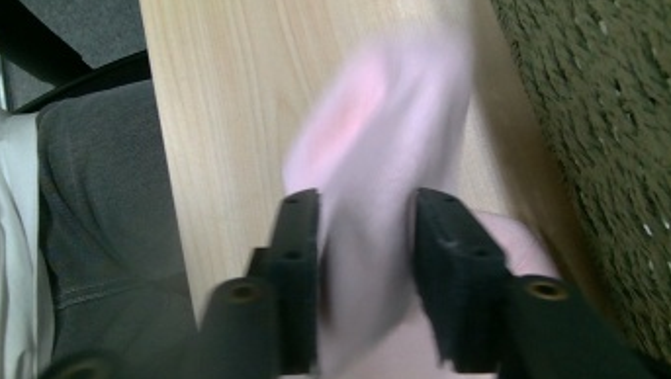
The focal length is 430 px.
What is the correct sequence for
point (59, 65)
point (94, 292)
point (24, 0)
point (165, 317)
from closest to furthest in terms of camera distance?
point (94, 292) < point (165, 317) < point (59, 65) < point (24, 0)

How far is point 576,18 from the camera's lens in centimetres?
13.5

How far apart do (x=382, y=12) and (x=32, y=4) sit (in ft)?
4.621

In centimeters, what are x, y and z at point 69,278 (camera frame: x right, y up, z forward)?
(-19.9, -6.7, 31.0)

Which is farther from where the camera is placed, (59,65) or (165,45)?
(59,65)

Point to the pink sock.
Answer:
(386, 159)

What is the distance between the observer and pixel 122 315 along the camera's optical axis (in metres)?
0.325

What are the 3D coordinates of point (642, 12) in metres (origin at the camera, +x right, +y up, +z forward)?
(0.075, 0.043, 0.105)

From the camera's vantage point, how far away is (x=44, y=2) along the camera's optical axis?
120.0 centimetres

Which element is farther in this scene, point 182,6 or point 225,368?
point 182,6

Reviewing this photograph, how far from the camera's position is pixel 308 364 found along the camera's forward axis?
3.08 inches

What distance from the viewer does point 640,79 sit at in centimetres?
11.2

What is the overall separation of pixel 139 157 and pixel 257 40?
0.151m

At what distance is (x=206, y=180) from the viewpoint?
0.224 m

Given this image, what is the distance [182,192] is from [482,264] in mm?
186

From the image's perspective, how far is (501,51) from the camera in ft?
0.655

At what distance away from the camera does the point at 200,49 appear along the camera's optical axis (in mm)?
240

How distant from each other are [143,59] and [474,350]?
47.0 centimetres
